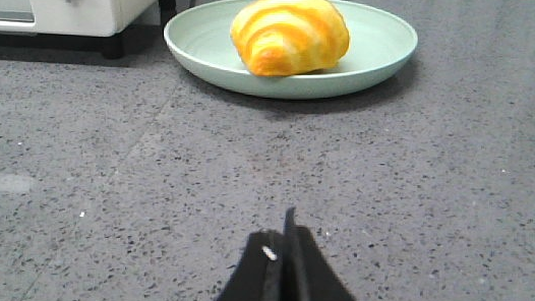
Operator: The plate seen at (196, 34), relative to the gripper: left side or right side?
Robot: left
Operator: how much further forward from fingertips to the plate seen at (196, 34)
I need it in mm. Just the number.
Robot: 323
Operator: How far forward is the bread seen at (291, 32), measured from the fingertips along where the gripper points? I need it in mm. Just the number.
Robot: 215
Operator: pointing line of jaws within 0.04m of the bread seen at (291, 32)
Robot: yep
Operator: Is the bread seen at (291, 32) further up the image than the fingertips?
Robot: yep
